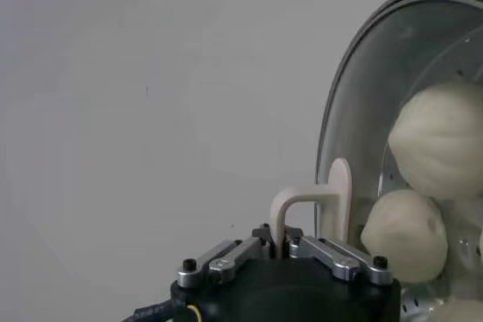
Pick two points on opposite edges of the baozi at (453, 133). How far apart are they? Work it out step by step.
Real span ≈ 7.8 cm
Endpoints: (423, 195), (477, 87)
Span in pixels = √((477 - 423)² + (195 - 87)²) = 121 px
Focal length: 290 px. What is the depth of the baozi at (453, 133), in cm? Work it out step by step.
Distance from the camera = focal length · real span / span in pixels = 290 · 7.8 / 121 = 18.7 cm
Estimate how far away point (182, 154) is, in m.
0.47
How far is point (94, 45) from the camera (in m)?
0.45
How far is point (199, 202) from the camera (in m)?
0.48
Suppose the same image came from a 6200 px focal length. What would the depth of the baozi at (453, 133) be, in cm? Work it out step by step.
Distance from the camera = focal length · real span / span in pixels = 6200 · 7.8 / 121 = 399.7 cm
